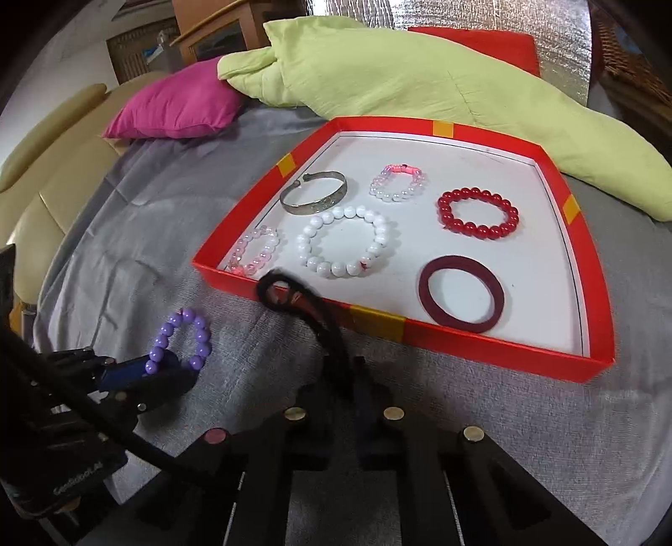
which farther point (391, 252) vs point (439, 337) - point (391, 252)
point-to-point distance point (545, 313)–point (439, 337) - 3.2 inches
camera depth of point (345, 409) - 4.6 inches
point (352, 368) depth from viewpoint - 4.5 inches
